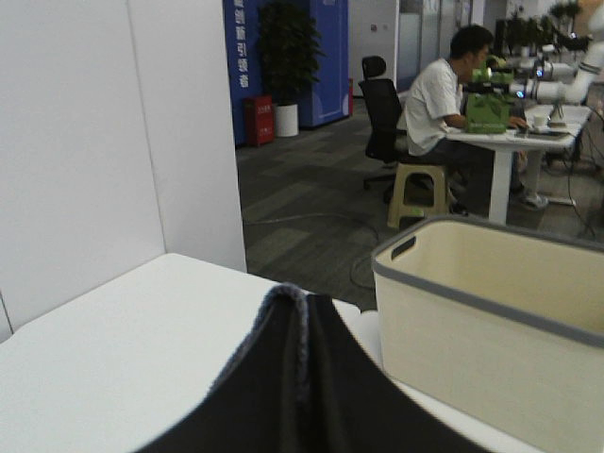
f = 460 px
Work out how far the spot at <545, 186> is from the camera's viewpoint.
About 144.8 inches.
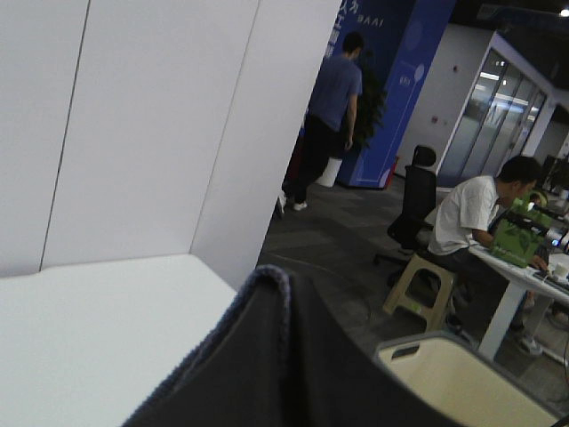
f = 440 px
Work out how far the spot at <351, 361> is from the camera's viewpoint.
About 3.0 inches.
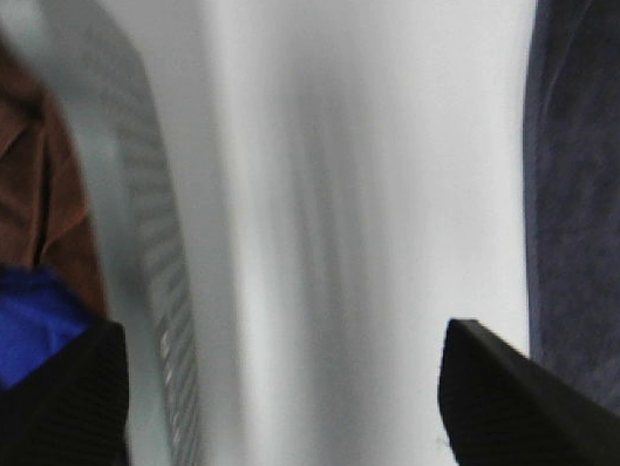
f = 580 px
Work out how far the spot at <36, 119> is from the camera's viewpoint.
About 9.6 inches.
